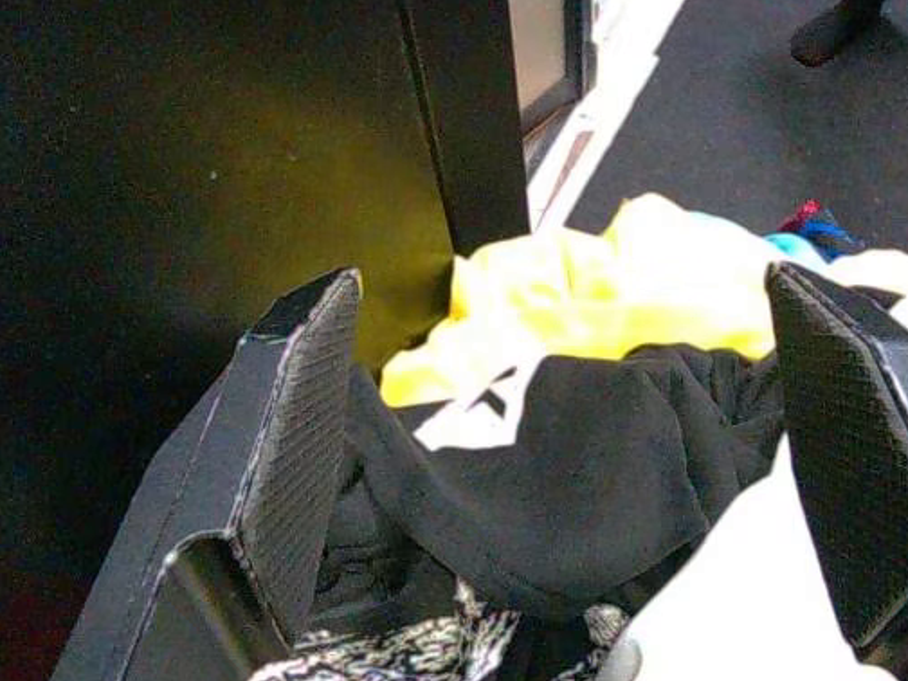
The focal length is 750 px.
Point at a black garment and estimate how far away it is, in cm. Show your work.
Location: (635, 451)
Edge pixels: (380, 504), (766, 470)
Size in the image = sqrt((766 - 380)**2 + (504 - 470)**2) = 387 px
True size ~ 10.9 cm
Distance = focal length * true size / size in the image = 750 * 10.9 / 387 = 21.1 cm
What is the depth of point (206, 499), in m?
0.069
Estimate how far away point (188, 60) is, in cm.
19.0
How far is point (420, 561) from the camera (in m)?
0.213
